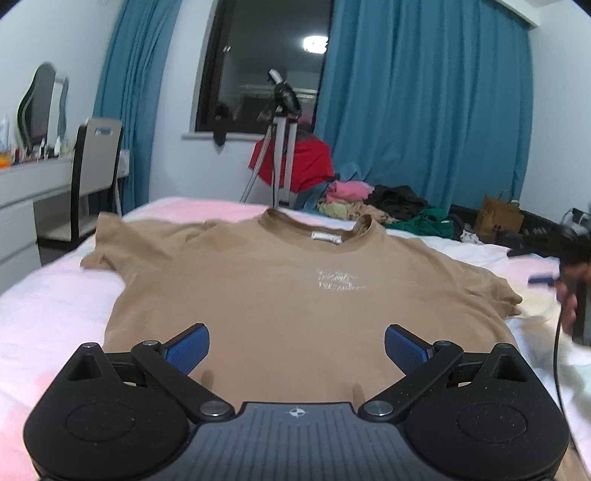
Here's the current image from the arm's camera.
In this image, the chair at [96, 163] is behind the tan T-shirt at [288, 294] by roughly sixty-nine centimetres.
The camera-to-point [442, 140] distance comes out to one hundred fifty-three centimetres.
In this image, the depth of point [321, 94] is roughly one hundred forty-three centimetres.
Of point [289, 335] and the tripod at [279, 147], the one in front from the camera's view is point [289, 335].
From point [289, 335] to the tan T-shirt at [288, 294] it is seven centimetres.
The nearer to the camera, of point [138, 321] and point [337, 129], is point [138, 321].
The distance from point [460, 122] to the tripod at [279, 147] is one hundred twenty-four centimetres.
